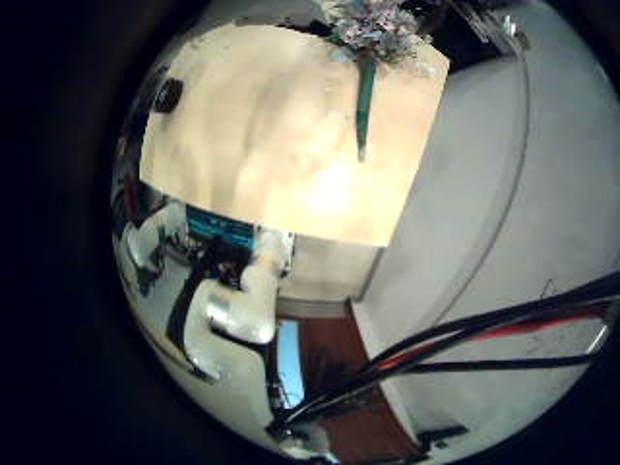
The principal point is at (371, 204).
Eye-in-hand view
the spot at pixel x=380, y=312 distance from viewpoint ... 113.8 centimeters
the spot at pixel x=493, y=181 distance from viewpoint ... 57.6 centimeters
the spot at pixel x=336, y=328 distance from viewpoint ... 117.8 centimeters
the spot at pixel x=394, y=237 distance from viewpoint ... 125.4 centimeters
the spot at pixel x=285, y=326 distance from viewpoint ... 97.5 centimeters
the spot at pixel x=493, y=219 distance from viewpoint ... 55.0 centimeters
